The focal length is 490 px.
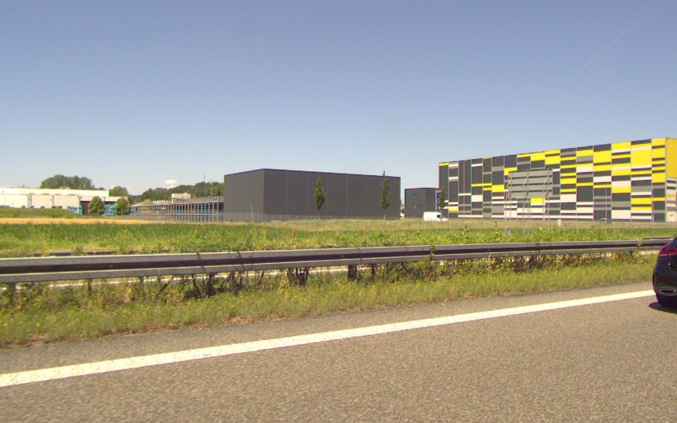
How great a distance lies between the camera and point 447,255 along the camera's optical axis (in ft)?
36.8

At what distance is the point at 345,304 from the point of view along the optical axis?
24.7ft

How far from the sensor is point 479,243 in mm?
11003

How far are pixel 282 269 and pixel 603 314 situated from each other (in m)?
4.86

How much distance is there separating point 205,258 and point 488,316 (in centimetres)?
417

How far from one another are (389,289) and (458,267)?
2626 millimetres

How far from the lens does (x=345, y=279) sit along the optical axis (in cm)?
881

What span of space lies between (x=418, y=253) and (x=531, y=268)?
10.6 feet

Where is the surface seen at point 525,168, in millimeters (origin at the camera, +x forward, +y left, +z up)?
(48003, -17333, 3861)

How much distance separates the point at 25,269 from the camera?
5975 millimetres

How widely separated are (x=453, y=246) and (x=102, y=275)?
6968 millimetres

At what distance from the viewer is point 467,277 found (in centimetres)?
953

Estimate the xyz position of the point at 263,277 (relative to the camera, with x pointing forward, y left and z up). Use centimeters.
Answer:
(843, 131, -110)

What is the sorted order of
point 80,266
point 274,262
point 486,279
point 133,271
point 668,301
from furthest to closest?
point 486,279 > point 274,262 > point 133,271 > point 80,266 > point 668,301

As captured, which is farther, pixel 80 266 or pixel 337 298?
pixel 337 298

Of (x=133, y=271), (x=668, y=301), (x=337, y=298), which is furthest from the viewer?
(x=337, y=298)

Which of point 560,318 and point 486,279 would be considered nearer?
point 560,318

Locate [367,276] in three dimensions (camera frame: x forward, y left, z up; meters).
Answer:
(8.66, -0.48, -1.09)

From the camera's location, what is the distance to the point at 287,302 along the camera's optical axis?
7083mm

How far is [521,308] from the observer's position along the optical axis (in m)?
7.55

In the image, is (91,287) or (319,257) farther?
(319,257)

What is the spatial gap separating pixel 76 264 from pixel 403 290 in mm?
5117

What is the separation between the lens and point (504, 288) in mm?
9381
